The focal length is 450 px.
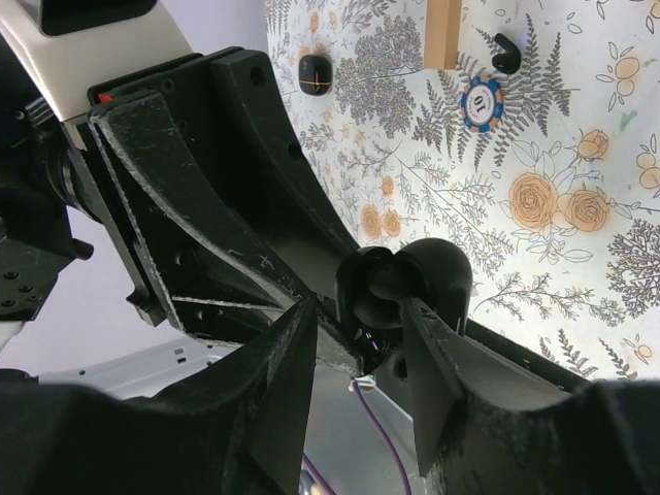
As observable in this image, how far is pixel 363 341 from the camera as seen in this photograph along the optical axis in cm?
16.3

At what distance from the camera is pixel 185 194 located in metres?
0.15

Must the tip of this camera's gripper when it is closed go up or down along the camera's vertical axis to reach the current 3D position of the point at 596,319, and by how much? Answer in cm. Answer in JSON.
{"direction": "down", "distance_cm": 2.6}

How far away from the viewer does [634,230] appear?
0.24 metres

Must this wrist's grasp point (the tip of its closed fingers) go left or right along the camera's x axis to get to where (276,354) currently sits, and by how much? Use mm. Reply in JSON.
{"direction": "left", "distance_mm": 21}

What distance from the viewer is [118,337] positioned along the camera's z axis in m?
0.74

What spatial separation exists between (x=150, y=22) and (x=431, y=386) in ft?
0.51

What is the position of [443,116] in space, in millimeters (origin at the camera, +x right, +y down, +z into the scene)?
(94, -108, 361)

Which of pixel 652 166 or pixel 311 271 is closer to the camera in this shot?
pixel 311 271

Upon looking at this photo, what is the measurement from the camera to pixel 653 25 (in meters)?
0.21

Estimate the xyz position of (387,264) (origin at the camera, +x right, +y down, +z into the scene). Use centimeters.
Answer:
(2.0, 0.6, 15.0)

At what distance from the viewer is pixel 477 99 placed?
0.32 m

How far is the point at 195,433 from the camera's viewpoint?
0.05m

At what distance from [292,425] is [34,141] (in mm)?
186

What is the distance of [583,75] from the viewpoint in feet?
0.82

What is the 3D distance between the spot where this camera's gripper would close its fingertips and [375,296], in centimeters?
0.7

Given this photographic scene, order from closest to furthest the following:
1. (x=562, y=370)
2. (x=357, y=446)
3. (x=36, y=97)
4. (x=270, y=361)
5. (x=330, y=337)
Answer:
(x=270, y=361) < (x=330, y=337) < (x=36, y=97) < (x=562, y=370) < (x=357, y=446)

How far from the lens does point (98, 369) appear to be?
1.438 ft

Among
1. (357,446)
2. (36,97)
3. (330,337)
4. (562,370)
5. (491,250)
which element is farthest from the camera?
(357,446)

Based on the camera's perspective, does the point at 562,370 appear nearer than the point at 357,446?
Yes

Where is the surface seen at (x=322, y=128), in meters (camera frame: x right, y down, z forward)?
(-0.008, -0.146, 0.550)

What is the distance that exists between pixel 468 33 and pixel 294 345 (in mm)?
302

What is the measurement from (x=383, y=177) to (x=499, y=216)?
0.505 ft

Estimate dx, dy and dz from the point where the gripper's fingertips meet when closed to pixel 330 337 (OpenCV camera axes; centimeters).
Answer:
(-1.0, 1.3, 1.3)

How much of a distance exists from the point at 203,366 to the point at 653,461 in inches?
18.23

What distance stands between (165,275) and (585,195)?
0.24 m
